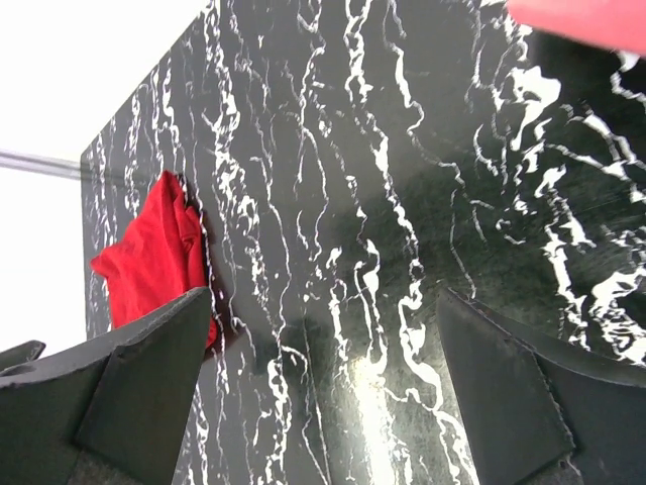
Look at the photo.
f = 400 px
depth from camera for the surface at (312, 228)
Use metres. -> 0.396 m.
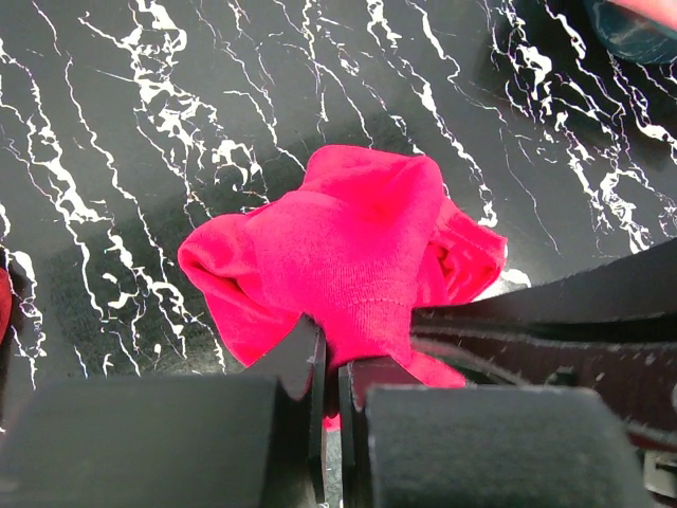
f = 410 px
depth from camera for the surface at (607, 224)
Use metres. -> 0.394 m.
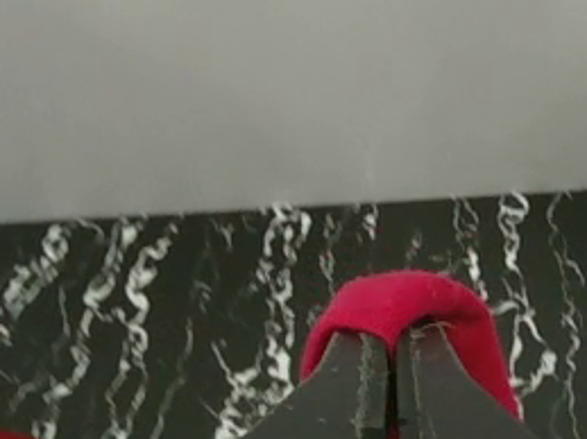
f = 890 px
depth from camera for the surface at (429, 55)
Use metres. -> 0.703 m.
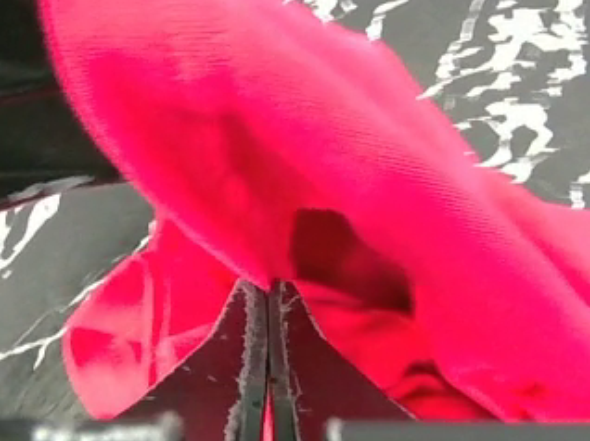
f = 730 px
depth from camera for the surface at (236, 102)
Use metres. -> 0.098 m.
